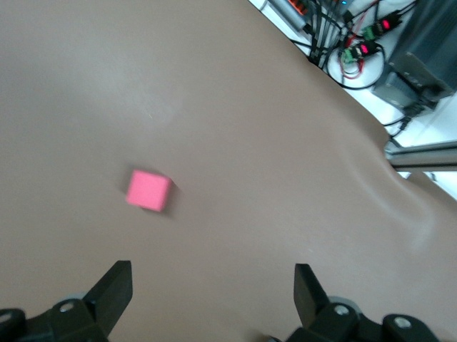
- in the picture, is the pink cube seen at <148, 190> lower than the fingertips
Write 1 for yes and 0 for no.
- 0
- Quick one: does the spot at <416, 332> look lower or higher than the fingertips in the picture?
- lower
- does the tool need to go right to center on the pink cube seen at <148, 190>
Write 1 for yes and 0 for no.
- 0
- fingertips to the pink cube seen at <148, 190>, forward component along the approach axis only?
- 33.6 centimetres
